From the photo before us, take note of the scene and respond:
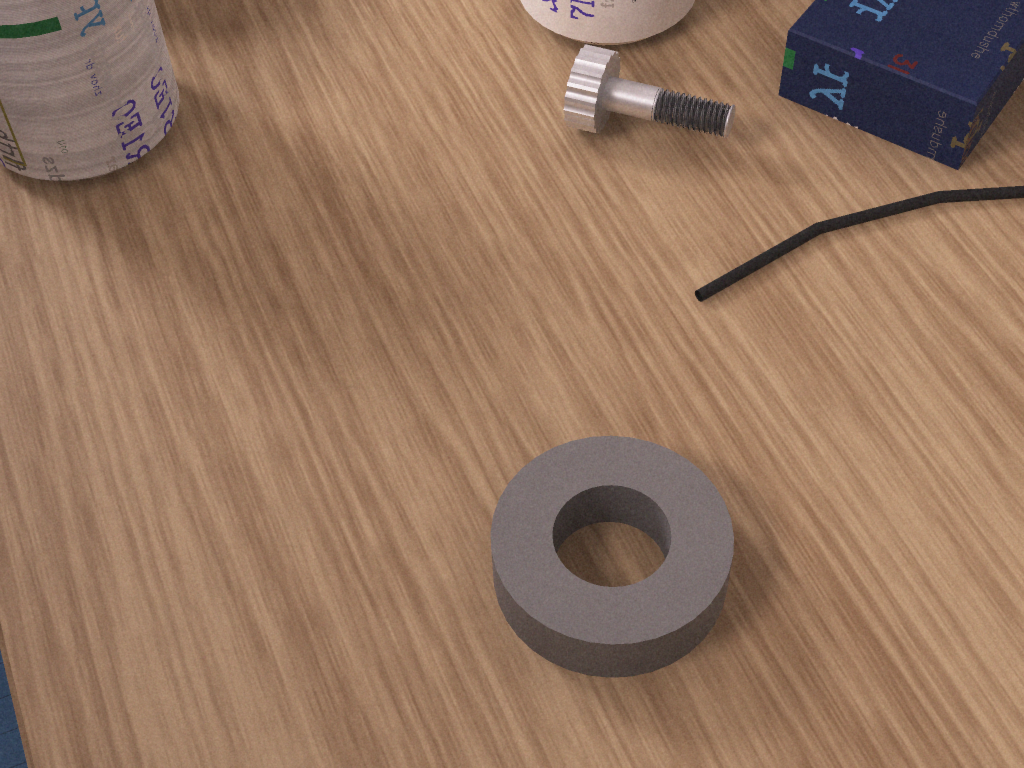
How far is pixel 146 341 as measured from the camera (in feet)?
1.545

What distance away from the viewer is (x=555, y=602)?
38.9 cm

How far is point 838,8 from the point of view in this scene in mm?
512

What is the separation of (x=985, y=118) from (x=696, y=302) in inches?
4.88

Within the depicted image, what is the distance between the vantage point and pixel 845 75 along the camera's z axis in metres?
0.506

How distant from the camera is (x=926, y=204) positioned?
494 mm

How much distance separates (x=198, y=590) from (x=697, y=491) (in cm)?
14.2

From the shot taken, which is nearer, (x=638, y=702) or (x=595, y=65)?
(x=638, y=702)

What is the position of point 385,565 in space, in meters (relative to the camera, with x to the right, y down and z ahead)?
(-0.036, 0.051, 0.419)

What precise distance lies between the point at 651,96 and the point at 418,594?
0.640 ft

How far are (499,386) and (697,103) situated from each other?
0.125 m

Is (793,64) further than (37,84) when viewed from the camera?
Yes

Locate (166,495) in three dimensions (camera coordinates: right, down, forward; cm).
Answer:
(-10.1, 3.3, 43.5)

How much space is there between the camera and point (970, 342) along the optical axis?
0.461m

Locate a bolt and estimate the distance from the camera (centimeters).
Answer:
[633,99], 50.6 centimeters

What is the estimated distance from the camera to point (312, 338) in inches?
18.49

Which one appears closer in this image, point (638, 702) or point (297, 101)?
point (638, 702)

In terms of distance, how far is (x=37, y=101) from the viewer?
47.9 centimetres
